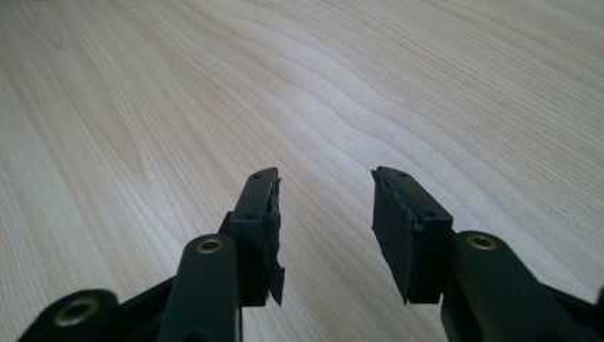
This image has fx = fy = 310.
> Quick one: the spot at pixel <16, 89> nearer the lens than the spot at pixel <59, 194>?
(A) No
(B) Yes
A
> Camera distance of the spot at pixel <581, 223>?
(A) 14.0 cm
(B) 28.7 cm
(C) 6.9 cm
A
> Out of the spot at pixel <510, 161> and the spot at pixel <244, 83>, which is closer in?
(A) the spot at pixel <244, 83>
(B) the spot at pixel <510, 161>
B
> Can you tell how far the spot at pixel <20, 255> is from the camera?
(A) 3.6 cm
(B) 7.7 cm
(C) 16.5 cm
C
> the depth at the spot at pixel <90, 245>?
(A) 10.3 cm
(B) 16.3 cm
B
